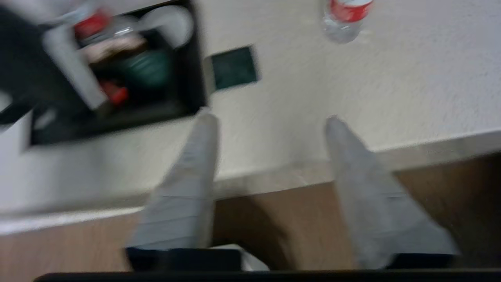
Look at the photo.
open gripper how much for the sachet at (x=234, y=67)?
3.0 inches
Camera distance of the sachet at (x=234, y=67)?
17.3 inches
